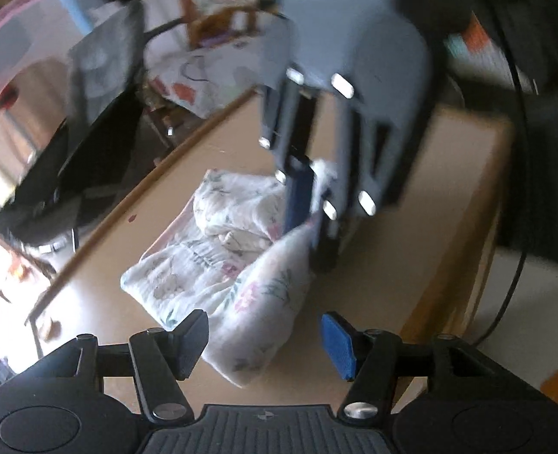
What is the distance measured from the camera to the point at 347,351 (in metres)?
0.102

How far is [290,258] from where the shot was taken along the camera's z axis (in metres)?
0.189

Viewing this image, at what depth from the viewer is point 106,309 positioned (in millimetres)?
300

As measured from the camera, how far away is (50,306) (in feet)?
1.134

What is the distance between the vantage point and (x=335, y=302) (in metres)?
0.217

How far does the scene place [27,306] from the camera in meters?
1.222

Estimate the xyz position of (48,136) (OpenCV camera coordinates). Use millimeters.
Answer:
(-1878, -770, 2106)

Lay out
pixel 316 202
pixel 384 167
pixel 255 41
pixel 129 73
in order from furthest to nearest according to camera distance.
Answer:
pixel 255 41
pixel 129 73
pixel 316 202
pixel 384 167

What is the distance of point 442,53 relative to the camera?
0.099 meters

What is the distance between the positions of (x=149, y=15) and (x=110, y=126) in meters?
1.440

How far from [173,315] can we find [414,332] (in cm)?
17.2

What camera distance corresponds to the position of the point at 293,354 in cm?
20.3

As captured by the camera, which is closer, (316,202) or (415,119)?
(415,119)

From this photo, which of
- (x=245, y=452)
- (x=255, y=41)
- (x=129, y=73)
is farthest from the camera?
(x=255, y=41)

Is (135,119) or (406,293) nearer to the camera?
(406,293)

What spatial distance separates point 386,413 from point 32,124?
115.15 inches

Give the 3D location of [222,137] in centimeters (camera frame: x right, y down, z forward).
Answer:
(-7.8, -12.4, 43.5)

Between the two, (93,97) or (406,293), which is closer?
(406,293)

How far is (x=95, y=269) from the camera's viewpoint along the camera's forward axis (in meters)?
0.354

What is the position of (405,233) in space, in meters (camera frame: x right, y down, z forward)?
(0.095, 0.004, 0.231)

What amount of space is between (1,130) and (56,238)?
209.3 centimetres

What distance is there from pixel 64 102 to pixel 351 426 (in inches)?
116.88
